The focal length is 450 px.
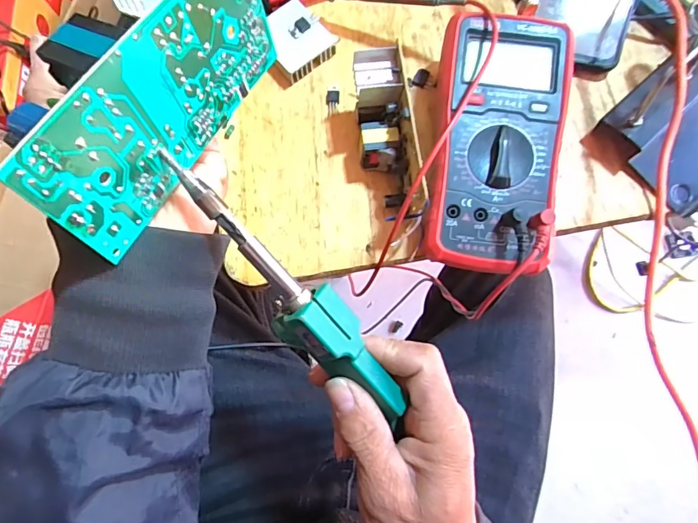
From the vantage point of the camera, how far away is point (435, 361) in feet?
0.796

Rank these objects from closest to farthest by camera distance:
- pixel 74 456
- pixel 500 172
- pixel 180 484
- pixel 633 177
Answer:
1. pixel 74 456
2. pixel 180 484
3. pixel 500 172
4. pixel 633 177

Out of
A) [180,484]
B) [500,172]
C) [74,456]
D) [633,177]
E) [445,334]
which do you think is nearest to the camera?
[74,456]

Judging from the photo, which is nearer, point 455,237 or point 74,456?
point 74,456

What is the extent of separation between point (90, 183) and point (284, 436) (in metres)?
0.290

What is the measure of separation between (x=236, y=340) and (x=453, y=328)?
229 millimetres

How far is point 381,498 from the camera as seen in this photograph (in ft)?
0.767

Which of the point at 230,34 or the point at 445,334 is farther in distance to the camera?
the point at 445,334

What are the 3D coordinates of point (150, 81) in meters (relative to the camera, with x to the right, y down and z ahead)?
(-0.085, -0.077, 0.192)

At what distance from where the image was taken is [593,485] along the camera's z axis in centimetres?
84.8

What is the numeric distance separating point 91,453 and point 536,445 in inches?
15.47

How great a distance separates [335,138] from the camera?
36.2 centimetres

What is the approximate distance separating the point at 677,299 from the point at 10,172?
43.08 inches

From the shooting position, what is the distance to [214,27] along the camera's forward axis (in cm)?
21.2

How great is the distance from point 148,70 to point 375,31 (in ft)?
0.813

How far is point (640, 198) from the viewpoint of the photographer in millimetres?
337

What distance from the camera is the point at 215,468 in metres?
0.389

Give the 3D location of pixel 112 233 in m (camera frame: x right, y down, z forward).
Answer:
(-0.108, -0.013, 0.205)

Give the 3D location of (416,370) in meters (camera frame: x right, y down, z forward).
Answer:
(0.036, 0.058, 0.241)

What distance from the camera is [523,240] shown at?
0.285 m

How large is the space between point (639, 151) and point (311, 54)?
26.1cm

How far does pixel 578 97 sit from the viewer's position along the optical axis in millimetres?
365

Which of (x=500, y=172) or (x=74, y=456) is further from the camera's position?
(x=500, y=172)
